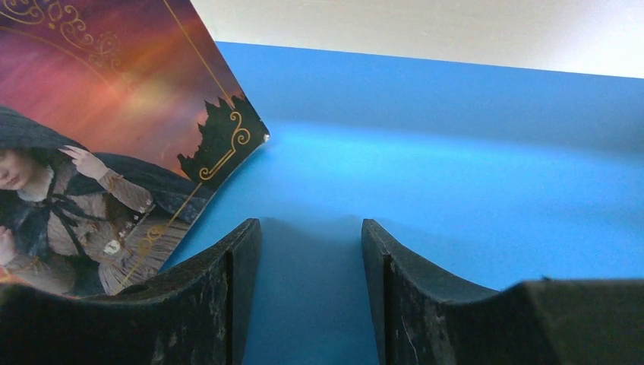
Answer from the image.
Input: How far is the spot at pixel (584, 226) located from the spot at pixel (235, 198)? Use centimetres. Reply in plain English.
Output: Measured in 3D, the distance from the spot at pixel (584, 226) to the spot at pixel (235, 198) is 17.2 centimetres.
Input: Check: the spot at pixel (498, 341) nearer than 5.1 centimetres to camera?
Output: yep
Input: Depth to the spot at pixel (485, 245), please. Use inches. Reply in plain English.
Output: The depth of the spot at pixel (485, 245) is 6.1 inches.
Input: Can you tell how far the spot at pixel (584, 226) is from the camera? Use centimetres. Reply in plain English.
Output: The spot at pixel (584, 226) is at a depth of 16.1 centimetres.
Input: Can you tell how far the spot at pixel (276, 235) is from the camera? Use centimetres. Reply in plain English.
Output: The spot at pixel (276, 235) is at a depth of 15.2 centimetres.
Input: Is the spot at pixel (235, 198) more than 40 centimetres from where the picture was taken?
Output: nope
